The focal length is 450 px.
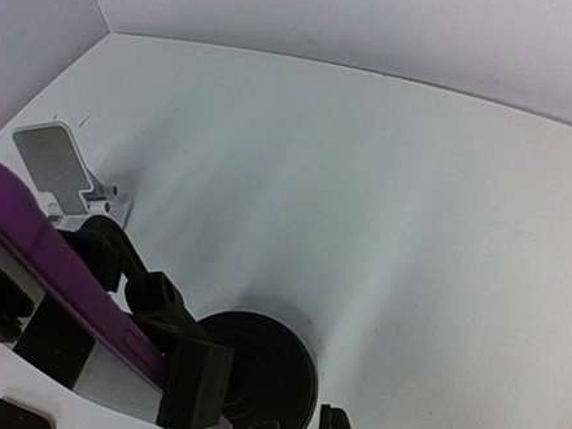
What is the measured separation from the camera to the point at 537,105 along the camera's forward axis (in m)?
0.433

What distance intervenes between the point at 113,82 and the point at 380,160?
0.387 meters

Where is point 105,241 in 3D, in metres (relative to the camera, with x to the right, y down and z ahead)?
(-0.056, 0.009, 0.131)

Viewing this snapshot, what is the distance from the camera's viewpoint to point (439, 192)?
36.8 cm

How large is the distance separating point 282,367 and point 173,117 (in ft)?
1.050

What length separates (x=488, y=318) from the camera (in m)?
0.293

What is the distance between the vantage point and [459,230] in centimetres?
34.3

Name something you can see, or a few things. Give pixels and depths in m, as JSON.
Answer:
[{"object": "phone", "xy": [13, 226], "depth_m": 0.055}]

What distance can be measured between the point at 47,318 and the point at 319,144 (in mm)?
366

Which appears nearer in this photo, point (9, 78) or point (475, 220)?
point (475, 220)

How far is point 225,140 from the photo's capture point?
1.477 ft

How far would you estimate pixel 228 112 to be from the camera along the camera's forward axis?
0.477 meters

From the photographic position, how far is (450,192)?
1.202 ft

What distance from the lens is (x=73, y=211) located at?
14.64 inches

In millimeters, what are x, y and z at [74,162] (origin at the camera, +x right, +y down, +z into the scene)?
(-171, -42, 333)

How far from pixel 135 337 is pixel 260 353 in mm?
214

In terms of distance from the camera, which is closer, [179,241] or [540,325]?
[540,325]

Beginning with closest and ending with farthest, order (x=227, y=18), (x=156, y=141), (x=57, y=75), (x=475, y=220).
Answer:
(x=475, y=220), (x=156, y=141), (x=227, y=18), (x=57, y=75)
